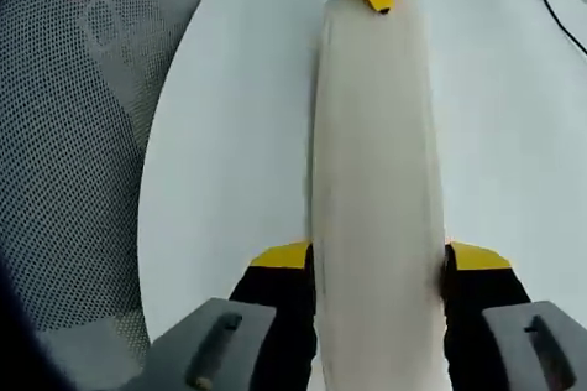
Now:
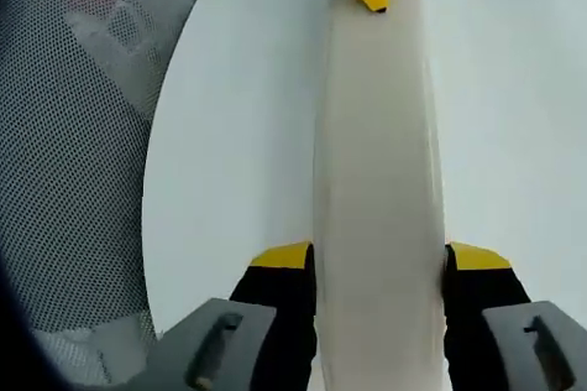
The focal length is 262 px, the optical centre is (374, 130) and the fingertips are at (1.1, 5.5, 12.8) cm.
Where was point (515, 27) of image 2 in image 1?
[489, 53]
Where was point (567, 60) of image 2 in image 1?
[533, 82]
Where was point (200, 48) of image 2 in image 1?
[206, 49]
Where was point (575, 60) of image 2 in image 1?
[539, 82]
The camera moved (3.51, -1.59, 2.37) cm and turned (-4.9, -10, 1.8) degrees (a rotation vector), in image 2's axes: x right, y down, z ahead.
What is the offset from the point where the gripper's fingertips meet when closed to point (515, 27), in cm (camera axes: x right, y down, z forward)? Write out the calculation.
In image 1: (489, 53)
Lens distortion: too large to triangulate
Depth: about 20.4 cm
Right of the camera: about 13.2 cm
Down from the camera: about -9.5 cm
From the fingertips = (right, down, depth) - fingertips = (13.2, -9.5, 20.4) - (1.1, 5.5, 12.8) = (12.1, -15.0, 7.6) cm
Between the fingers? no
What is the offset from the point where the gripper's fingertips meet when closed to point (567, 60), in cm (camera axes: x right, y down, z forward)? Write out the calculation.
In image 1: (533, 82)
Lens distortion: too large to triangulate
Depth: about 19.4 cm
Right of the camera: about 18.6 cm
Down from the camera: about -6.7 cm
From the fingertips = (right, down, depth) - fingertips = (18.6, -6.7, 19.4) - (1.1, 5.5, 12.8) = (17.5, -12.2, 6.6) cm
Between the fingers? no
